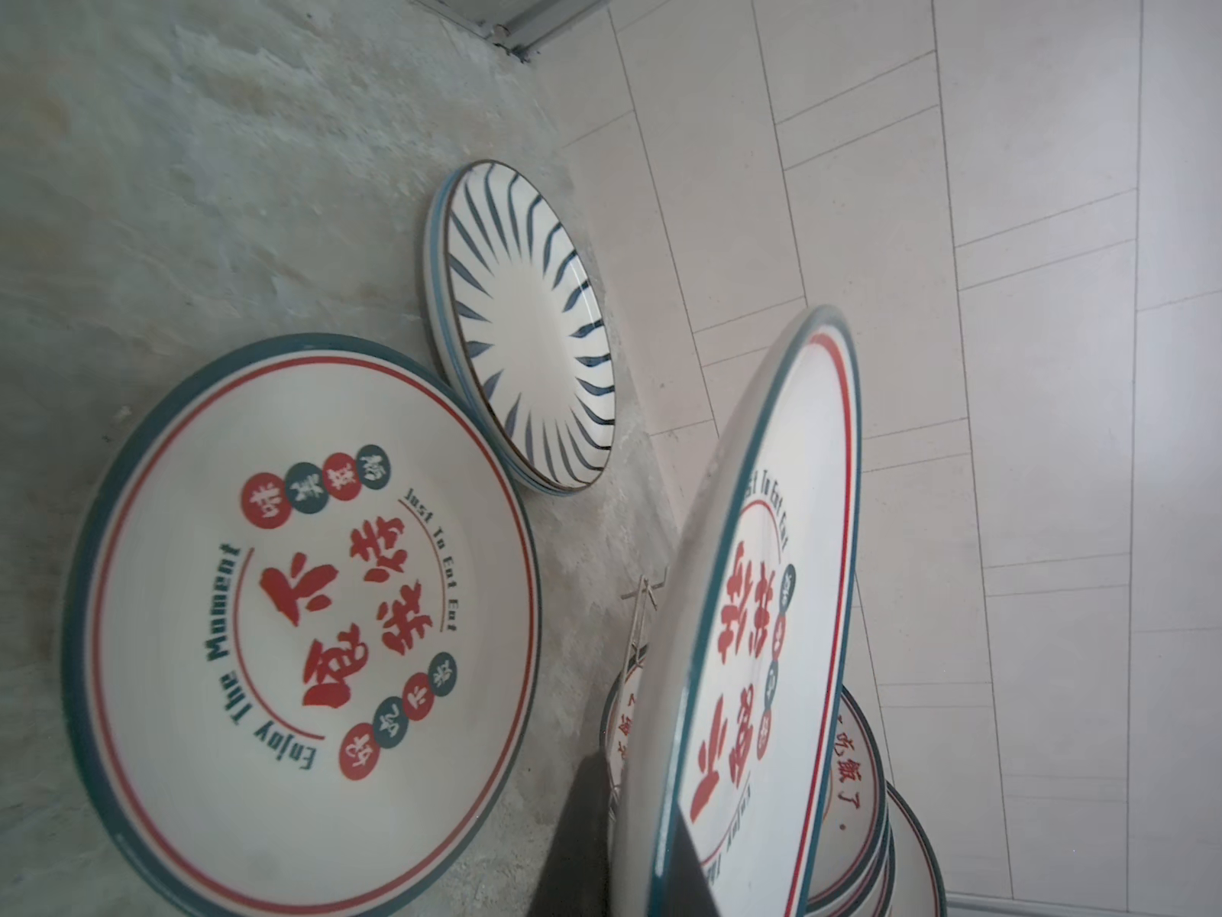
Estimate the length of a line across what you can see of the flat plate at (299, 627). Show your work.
Actual size ≈ 19.1 cm
Edges: (63, 625), (541, 625)
Apparent size = 541 - 63 = 478 px
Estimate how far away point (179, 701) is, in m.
0.15
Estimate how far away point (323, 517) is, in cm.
19.9
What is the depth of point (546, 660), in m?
0.33
